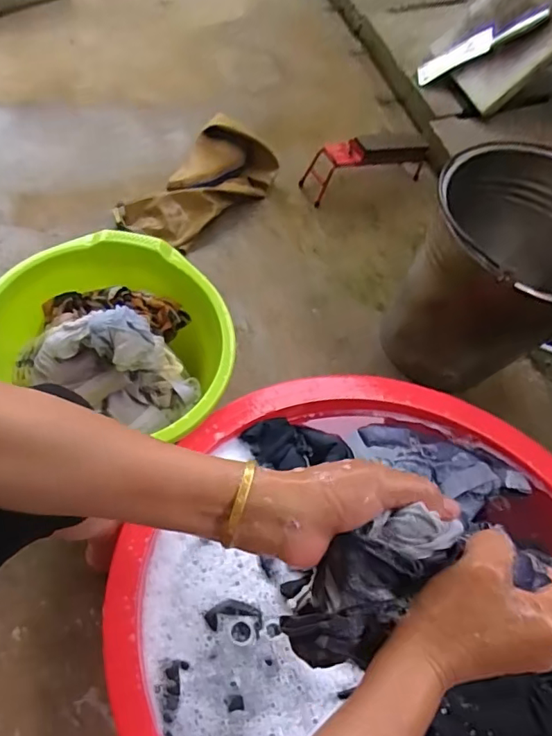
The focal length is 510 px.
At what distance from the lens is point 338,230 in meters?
1.335

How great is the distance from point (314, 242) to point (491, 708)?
0.973 meters

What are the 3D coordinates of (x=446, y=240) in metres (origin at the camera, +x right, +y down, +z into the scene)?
(0.241, -0.179, 0.910)

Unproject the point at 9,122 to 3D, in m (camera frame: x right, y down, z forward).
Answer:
(-0.717, -0.633, 1.356)

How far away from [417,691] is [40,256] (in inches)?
32.50

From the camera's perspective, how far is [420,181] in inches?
60.07

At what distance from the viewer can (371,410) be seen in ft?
2.693

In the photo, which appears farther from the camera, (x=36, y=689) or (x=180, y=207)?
(x=180, y=207)

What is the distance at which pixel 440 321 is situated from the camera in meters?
0.961

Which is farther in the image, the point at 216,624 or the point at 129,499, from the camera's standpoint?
the point at 216,624

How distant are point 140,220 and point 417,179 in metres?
0.738

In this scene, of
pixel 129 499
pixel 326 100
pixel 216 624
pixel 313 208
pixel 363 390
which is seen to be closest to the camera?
pixel 129 499

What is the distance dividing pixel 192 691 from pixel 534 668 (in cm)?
40.8

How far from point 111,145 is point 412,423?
3.668 feet

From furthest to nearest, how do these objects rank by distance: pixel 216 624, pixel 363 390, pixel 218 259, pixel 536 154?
pixel 218 259, pixel 536 154, pixel 363 390, pixel 216 624

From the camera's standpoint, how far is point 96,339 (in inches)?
28.17

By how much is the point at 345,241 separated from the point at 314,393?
0.607 meters

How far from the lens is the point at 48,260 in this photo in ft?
2.770

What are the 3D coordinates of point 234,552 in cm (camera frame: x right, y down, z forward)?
(-6.1, 25.4, 66.2)

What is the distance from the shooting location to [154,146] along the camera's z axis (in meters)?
1.465

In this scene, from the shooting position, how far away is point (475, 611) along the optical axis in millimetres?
305

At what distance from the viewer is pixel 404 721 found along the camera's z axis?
26.5 centimetres

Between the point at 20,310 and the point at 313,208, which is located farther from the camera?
the point at 313,208
